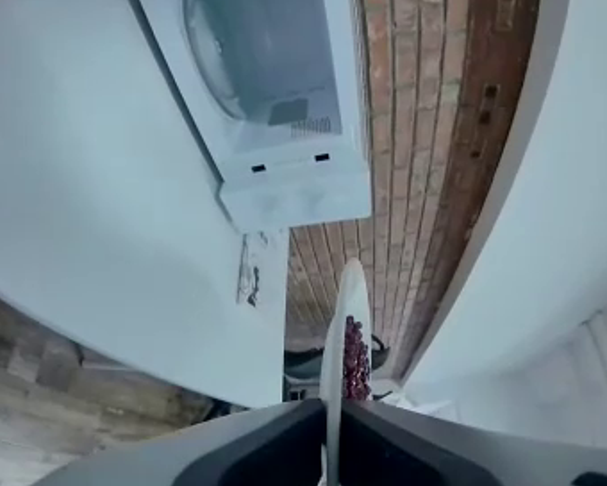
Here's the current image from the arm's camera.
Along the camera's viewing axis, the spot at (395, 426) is 0.073 meters out.
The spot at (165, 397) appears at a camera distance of 1.111 meters.
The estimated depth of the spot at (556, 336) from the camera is 1.613 meters.
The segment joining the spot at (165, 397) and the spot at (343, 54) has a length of 1.453 meters.
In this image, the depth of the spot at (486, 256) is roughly 0.844 meters.
